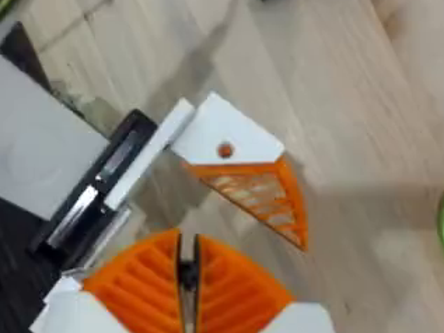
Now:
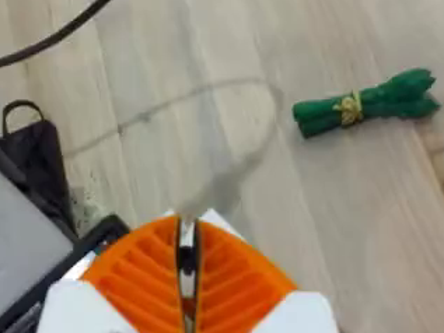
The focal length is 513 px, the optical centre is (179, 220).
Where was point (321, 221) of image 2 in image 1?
[285, 75]
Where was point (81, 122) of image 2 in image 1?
[46, 14]
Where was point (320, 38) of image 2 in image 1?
out of view
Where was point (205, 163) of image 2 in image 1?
[173, 37]
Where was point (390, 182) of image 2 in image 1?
[340, 29]
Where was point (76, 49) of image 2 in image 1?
out of view
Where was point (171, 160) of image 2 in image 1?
[141, 39]
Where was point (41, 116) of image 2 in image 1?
hidden
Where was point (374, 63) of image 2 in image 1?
out of view
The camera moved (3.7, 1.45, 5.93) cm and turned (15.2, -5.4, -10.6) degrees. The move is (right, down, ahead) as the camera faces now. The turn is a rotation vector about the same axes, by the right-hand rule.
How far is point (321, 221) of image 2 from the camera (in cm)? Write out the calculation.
Match in image 1: (285, 75)
Lens distortion: small
With the camera's turn undone = (285, 75) rotated by (-15.2, 5.4, 10.6) degrees = (345, 238)
Parallax in x = 345 - 321 = 24 px
Pixels from centre = 345 - 179 = 166 px
Depth = (focal length · move right - pixels from centre · move ahead) / parallax = (513 · 3.7 - 166 · 5.93) / 24 = (1898.1 - 984.38) / 24 = 913.72 / 24 = 38.1 cm
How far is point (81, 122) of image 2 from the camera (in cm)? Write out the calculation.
Match in image 1: (46, 14)
Lens distortion: small
With the camera's turn undone = (46, 14) rotated by (-15.2, 5.4, 10.6) degrees = (128, 147)
Parallax in x = 128 - 81 = 47 px
Pixels from centre = 128 - 179 = -51 px
Depth = (focal length · move right - pixels from centre · move ahead) / parallax = (513 · 3.7 - (-51) · 5.93) / 47 = (1898.1 - (-302.43)) / 47 = 2200.53 / 47 = 46.8 cm
